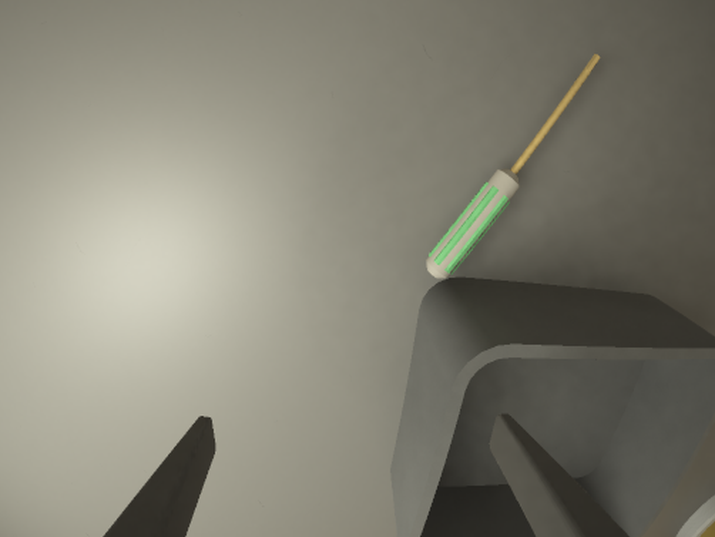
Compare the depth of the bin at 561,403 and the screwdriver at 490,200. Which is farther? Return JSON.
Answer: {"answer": "bin"}
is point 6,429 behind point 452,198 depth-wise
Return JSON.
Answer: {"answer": true}
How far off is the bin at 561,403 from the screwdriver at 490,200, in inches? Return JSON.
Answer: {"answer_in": 4.8}
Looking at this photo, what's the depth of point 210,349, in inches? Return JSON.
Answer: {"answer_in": 7.2}
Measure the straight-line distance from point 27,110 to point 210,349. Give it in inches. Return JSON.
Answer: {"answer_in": 6.0}
